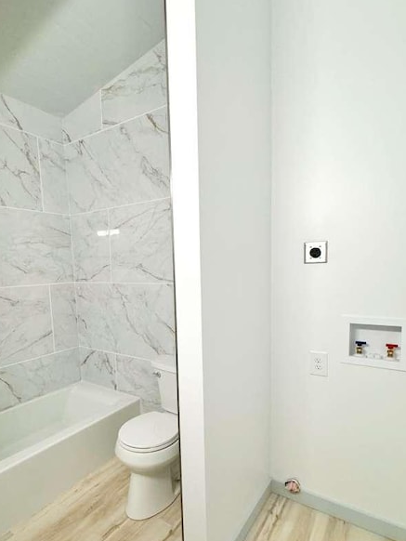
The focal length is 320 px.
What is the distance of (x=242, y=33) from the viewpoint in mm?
1415

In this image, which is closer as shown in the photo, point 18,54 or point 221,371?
point 221,371

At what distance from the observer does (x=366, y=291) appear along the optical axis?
4.95ft

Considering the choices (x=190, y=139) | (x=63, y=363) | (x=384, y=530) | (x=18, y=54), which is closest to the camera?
(x=190, y=139)

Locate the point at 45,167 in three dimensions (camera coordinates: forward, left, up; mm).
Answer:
(2327, 1183, 748)

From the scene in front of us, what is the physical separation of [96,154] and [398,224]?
1930 mm

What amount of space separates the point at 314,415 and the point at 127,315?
52.9 inches

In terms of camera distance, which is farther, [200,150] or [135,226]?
[135,226]

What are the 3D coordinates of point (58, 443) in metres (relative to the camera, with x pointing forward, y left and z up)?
(1.61, 0.82, -0.98)

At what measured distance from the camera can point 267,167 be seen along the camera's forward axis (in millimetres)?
1663

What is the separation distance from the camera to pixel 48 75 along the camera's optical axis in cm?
208

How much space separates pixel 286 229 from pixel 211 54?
82 cm

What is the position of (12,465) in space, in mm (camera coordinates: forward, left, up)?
(1394, 958, -982)

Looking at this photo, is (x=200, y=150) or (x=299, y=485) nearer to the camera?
(x=200, y=150)

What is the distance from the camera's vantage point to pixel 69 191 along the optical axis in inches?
97.8

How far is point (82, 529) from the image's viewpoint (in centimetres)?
138

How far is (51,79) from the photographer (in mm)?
2107

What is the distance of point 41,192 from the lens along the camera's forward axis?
2.29 metres

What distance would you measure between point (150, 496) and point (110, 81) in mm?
2607

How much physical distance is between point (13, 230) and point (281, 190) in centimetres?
174

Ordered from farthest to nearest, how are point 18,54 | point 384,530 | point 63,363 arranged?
point 63,363
point 18,54
point 384,530

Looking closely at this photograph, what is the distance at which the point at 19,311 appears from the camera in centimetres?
208

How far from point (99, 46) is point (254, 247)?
1.57 meters
